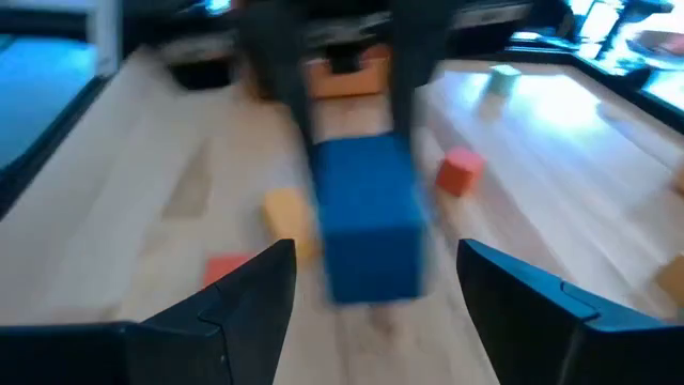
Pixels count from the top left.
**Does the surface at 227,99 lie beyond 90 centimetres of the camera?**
nope

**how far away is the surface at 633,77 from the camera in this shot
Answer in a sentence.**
The surface at 633,77 appears at a camera distance of 54.7 centimetres.

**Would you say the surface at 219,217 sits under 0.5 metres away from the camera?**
yep

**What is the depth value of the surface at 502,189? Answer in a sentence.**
In this image, the depth of the surface at 502,189 is roughly 33.0 centimetres.

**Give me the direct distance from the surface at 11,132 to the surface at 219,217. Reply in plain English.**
Straight-line distance, the surface at 11,132 to the surface at 219,217: 22.4 centimetres.

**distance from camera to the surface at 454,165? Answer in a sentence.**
The depth of the surface at 454,165 is 30.1 centimetres.

